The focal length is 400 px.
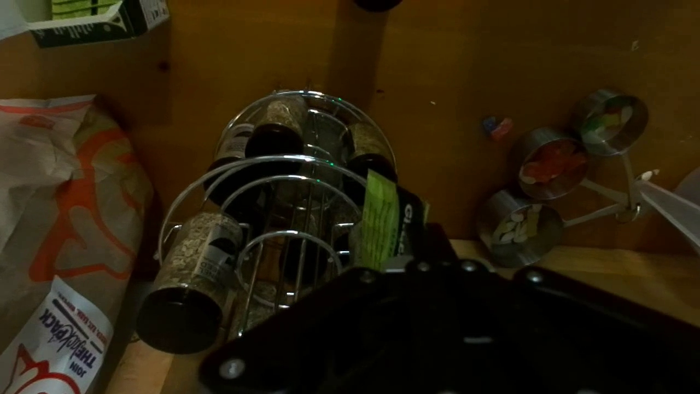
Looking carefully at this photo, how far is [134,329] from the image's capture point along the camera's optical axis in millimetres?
363

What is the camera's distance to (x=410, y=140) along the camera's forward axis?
425 mm

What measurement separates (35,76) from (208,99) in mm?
157

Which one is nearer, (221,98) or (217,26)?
(217,26)

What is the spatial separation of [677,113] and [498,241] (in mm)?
225

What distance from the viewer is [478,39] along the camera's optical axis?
0.370 meters

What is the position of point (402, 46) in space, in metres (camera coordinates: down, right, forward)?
(-0.141, 0.047, 0.371)

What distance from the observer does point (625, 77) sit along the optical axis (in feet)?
1.293

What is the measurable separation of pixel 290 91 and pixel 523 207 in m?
0.282

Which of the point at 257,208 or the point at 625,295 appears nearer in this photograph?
the point at 257,208

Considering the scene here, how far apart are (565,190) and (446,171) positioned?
13.3 centimetres

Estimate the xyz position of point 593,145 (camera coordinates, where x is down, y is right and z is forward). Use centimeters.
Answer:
(-5.6, 25.1, 41.8)

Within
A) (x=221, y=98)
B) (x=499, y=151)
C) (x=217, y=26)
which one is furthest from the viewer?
(x=499, y=151)

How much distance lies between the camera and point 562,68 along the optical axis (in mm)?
387

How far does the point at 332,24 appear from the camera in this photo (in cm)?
35.9

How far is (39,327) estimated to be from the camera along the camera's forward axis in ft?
0.826

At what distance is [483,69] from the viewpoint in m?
0.385

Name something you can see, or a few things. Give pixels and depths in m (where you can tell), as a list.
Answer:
- paper bag (82,192): 0.323 m
- green sachet (380,221)
- silver stand (298,157): 0.277 m
